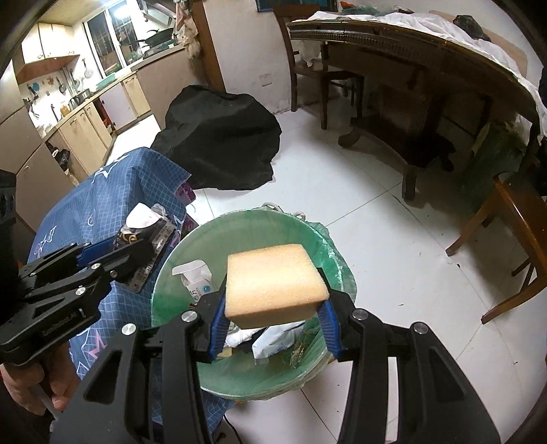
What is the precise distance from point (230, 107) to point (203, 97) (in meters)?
0.245

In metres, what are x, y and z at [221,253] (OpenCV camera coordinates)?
(-0.089, 0.045, 0.336)

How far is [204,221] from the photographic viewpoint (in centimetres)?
97.5

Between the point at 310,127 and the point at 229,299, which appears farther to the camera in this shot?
the point at 310,127

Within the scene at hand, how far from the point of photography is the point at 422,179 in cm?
92.7

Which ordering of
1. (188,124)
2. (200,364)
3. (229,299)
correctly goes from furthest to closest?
1. (188,124)
2. (200,364)
3. (229,299)

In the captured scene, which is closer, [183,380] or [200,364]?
[183,380]

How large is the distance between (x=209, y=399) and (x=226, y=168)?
0.997 m

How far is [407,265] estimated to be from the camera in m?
0.688

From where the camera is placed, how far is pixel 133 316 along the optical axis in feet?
0.746

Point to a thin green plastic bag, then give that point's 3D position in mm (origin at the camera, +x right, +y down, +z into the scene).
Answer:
[307, 239], at (42, 17, 270)

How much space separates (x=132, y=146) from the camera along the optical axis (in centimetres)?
180.6

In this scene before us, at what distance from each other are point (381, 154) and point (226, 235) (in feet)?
3.692

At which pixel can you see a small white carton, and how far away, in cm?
(197,276), 27.9 cm

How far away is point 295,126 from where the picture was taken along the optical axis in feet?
4.543

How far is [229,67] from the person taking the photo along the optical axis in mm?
1102

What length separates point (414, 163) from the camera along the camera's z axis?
75.2cm

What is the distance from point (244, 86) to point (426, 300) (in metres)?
1.651

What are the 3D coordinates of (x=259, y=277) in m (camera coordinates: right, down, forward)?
(-0.007, 0.024, 0.096)
